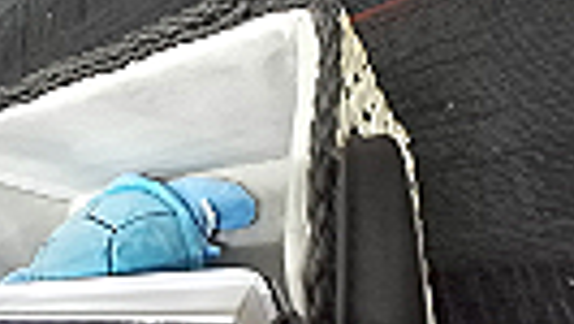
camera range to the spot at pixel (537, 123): 29.8 cm
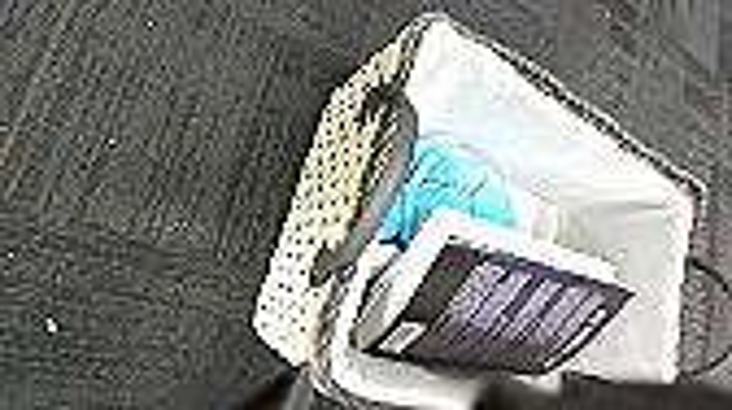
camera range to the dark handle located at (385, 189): 21.8 cm
